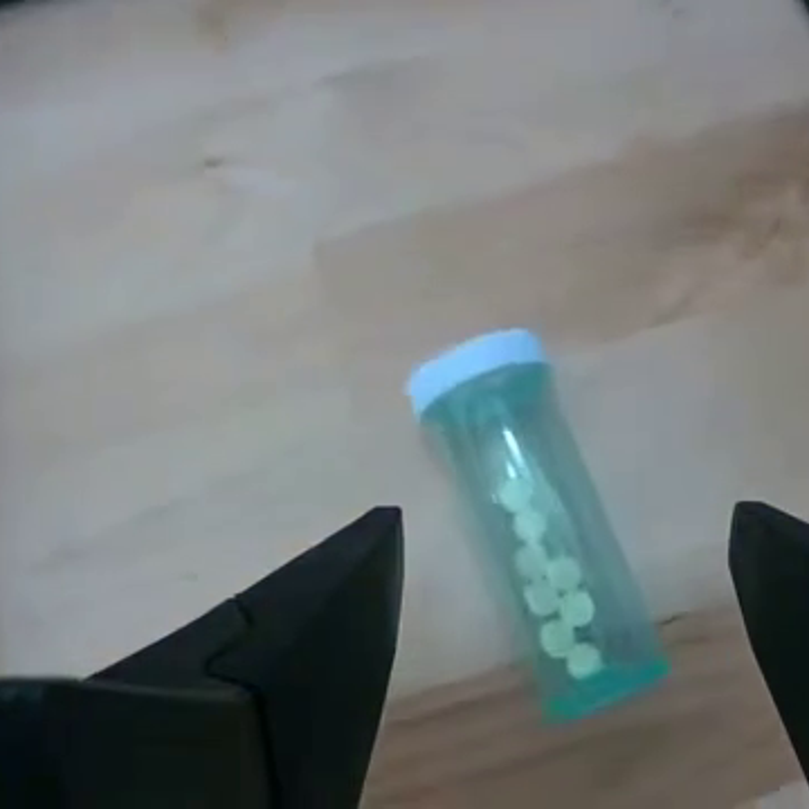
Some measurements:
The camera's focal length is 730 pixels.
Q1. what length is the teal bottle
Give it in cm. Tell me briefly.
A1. 6.8 cm or so.

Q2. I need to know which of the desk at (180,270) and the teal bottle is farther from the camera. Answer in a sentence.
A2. It would be the desk.

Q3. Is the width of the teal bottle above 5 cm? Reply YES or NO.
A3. NO

